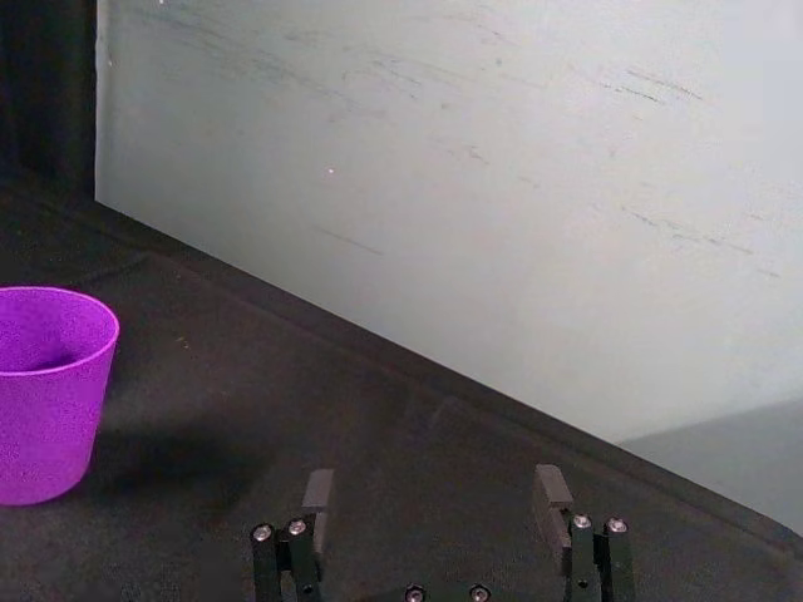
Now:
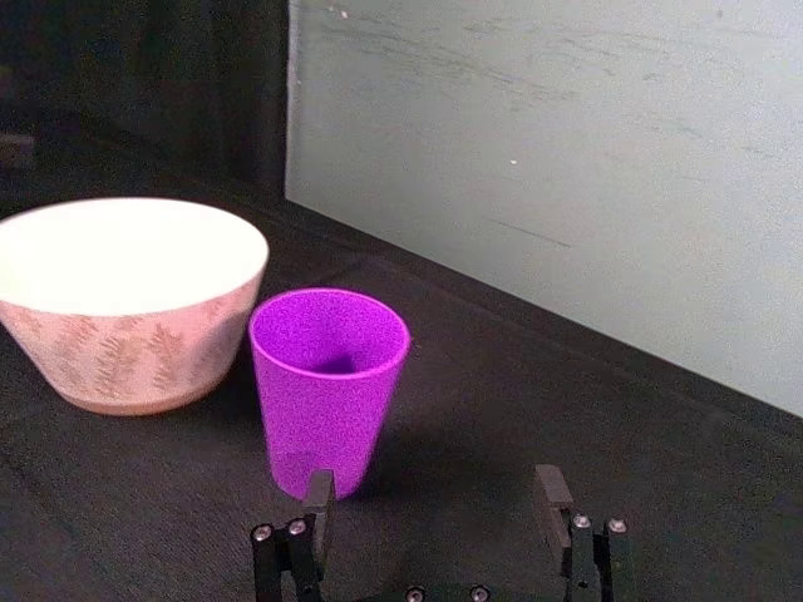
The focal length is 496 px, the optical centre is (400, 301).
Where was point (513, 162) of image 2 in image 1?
[331, 171]
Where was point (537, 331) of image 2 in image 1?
[314, 333]
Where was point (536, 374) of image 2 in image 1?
[303, 373]
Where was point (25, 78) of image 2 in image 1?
out of view
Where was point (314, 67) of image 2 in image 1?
[128, 50]
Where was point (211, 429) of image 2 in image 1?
out of view
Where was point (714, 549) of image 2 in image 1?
[425, 520]
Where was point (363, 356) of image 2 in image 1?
[86, 356]
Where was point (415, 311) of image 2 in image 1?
[192, 312]
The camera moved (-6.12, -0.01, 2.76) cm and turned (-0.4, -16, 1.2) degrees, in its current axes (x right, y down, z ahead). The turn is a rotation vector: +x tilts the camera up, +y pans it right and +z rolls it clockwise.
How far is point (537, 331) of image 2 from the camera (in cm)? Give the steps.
Same point in image 1: (314, 333)
Lens distortion: small
Without the rotation = (314, 333) rotated by (0.4, 16, -1.2) degrees = (454, 330)
Shift in x = 454 - 537 = -83 px
Pixels from centre = 454 - 400 = 54 px
Depth = (focal length · move right - pixels from centre · move ahead) / shift = (496 · (-6.12) - 54 · 2.76) / (-83) = (-3035.52 - 149.04) / (-83) = -3184.56 / (-83) = 38.4 cm
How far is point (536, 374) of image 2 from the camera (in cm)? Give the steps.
Same point in image 1: (303, 373)
Lens distortion: small
Without the rotation = (303, 373) rotated by (0.4, 16, -1.2) degrees = (444, 369)
Shift in x = 444 - 536 = -92 px
Pixels from centre = 444 - 400 = 44 px
Depth = (focal length · move right - pixels from centre · move ahead) / shift = (496 · (-6.12) - 44 · 2.76) / (-92) = (-3035.52 - 121.44) / (-92) = -3156.96 / (-92) = 34.3 cm
